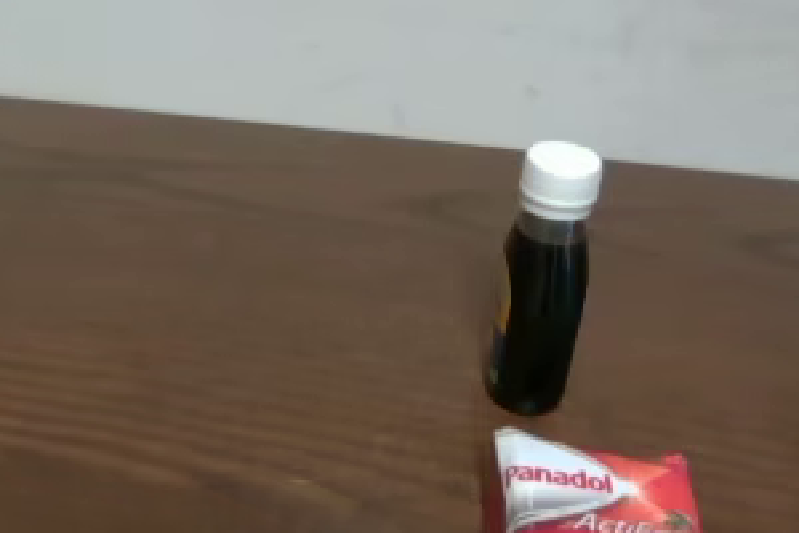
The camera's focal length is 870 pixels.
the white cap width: 2.8 cm
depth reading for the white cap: 32.1 cm
